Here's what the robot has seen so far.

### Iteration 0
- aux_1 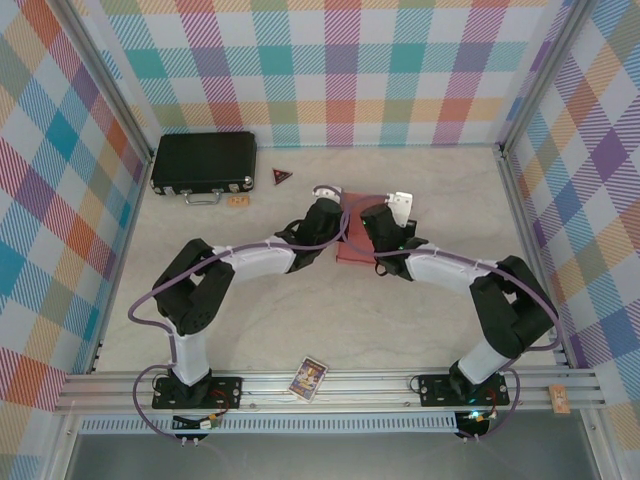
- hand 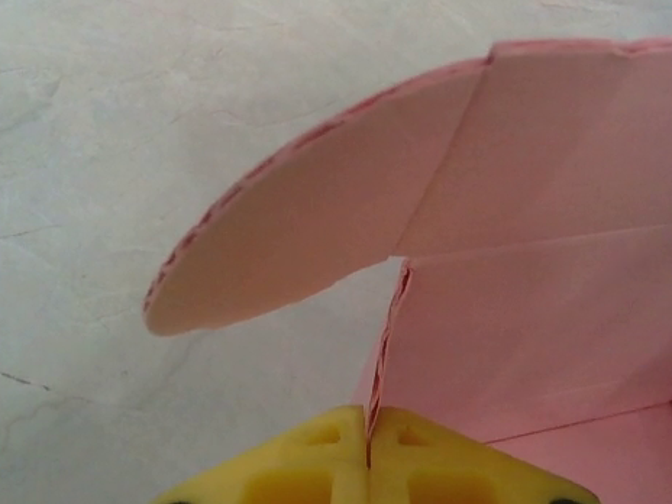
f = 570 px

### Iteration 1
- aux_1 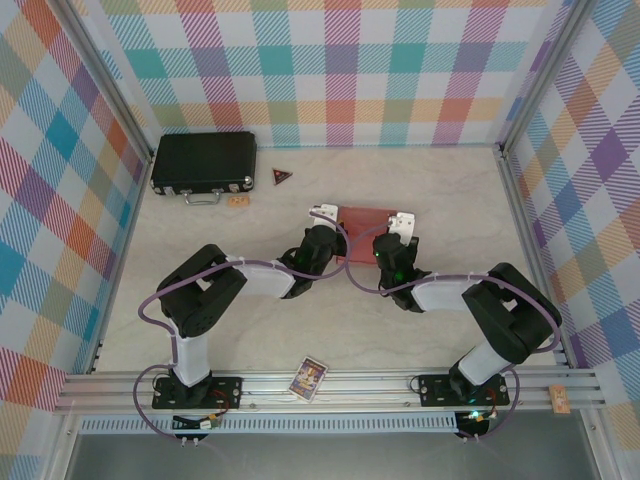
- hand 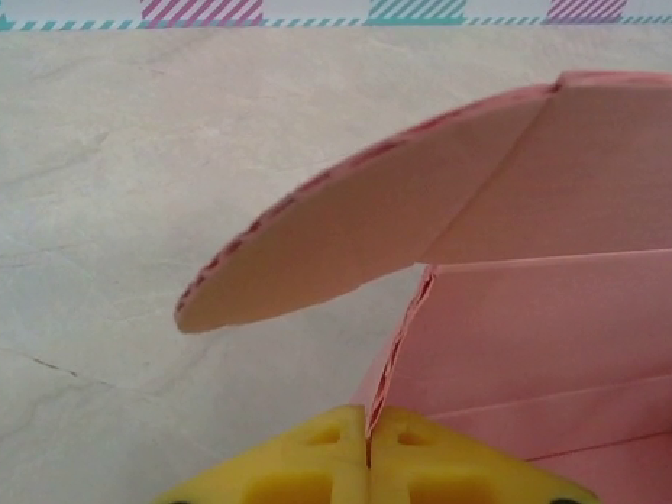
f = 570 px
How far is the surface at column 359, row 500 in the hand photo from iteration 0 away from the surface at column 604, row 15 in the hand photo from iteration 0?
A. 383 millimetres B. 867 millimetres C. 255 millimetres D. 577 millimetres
A. 383 millimetres
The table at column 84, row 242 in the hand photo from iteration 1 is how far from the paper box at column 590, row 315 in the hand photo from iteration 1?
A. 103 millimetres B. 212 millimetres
B. 212 millimetres
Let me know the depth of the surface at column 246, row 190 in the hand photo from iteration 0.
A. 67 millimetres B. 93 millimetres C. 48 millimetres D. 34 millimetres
A. 67 millimetres
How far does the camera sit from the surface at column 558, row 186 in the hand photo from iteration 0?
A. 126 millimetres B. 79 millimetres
B. 79 millimetres
